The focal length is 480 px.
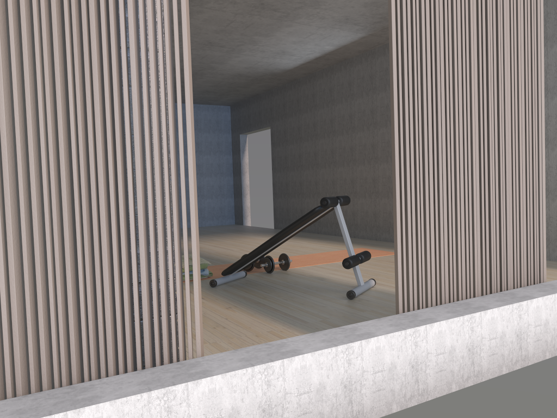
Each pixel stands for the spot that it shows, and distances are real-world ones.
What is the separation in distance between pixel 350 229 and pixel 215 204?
438 cm

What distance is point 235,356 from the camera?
1648 millimetres

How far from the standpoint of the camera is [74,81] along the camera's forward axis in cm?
148

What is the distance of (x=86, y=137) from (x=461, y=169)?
1695 mm

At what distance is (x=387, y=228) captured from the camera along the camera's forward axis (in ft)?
22.5

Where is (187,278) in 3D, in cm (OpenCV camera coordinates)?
(-31, 24, 165)

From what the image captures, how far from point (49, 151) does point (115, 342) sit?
63 centimetres

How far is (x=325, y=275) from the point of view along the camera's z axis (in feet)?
14.7

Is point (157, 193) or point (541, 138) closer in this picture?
point (157, 193)

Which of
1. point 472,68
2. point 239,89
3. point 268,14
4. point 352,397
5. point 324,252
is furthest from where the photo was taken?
point 239,89

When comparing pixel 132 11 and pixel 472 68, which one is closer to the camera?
pixel 132 11

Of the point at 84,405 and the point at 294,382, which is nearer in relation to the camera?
the point at 84,405

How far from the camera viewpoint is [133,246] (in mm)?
1558

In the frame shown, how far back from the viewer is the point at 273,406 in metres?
1.59

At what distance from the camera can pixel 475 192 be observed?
7.79ft

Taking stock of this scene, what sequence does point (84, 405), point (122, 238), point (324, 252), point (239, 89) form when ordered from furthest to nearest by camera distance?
point (239, 89)
point (324, 252)
point (122, 238)
point (84, 405)

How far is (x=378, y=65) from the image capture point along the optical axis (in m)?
6.84

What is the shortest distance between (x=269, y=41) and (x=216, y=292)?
3832mm

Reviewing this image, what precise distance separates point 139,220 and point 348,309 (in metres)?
2.01

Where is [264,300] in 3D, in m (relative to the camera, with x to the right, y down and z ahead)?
(-0.10, 0.68, 3.57)

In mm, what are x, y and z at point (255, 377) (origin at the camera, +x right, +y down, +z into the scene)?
(-75, 545, 1556)

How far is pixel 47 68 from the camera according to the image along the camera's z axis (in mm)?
1422

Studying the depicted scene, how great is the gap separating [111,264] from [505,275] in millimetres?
1974
